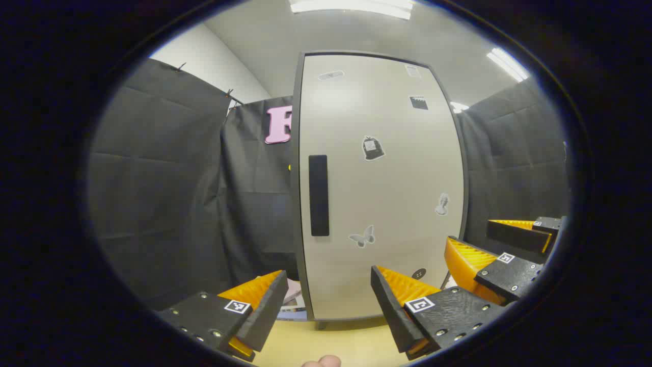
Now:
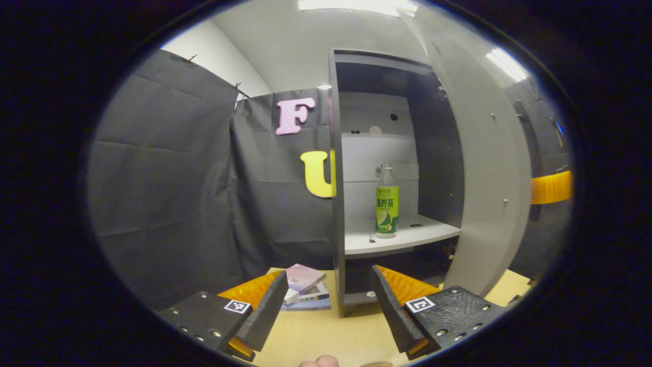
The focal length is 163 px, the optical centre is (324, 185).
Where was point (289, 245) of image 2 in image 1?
[275, 256]
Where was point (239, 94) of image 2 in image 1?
[232, 100]
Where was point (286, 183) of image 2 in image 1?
[273, 194]
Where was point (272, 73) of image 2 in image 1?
[269, 77]
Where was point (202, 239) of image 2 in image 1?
[192, 246]
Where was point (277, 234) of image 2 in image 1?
[264, 244]
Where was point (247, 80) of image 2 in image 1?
[241, 85]
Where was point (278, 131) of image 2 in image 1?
[267, 140]
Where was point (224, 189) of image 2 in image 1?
[214, 198]
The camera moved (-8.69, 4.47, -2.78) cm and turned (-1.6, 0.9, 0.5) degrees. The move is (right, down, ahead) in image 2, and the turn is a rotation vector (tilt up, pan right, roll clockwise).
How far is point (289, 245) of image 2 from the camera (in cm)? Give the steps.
Same point in image 1: (275, 256)
Lens distortion: too large to triangulate
Depth ≈ 89.1 cm
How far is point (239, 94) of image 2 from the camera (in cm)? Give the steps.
Same point in image 1: (232, 100)
Lens distortion: too large to triangulate
Depth ≈ 103.7 cm
